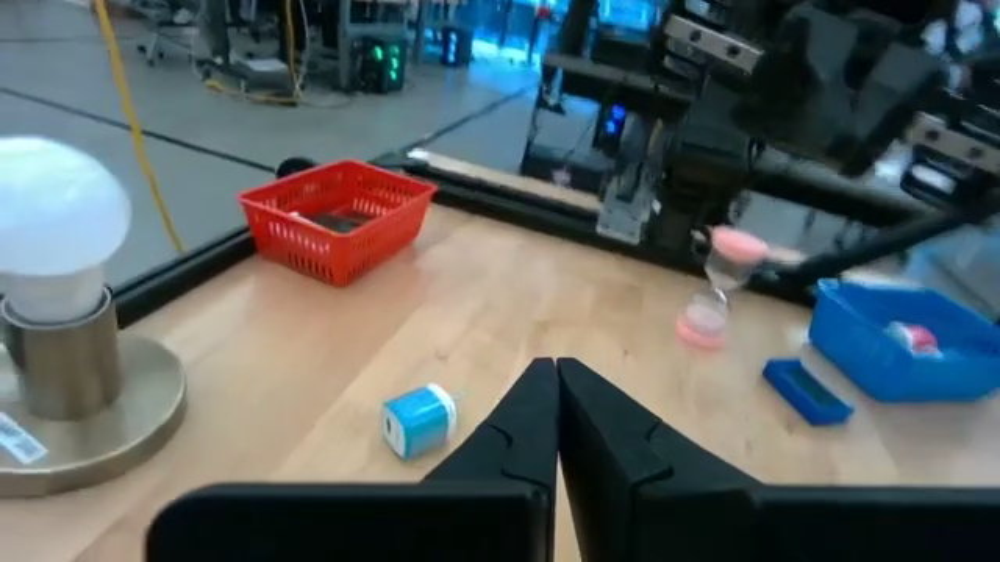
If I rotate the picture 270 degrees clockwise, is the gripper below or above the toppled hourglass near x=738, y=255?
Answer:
Below
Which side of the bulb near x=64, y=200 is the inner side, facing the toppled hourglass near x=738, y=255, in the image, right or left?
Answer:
Right
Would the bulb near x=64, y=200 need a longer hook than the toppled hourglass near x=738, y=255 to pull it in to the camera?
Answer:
No
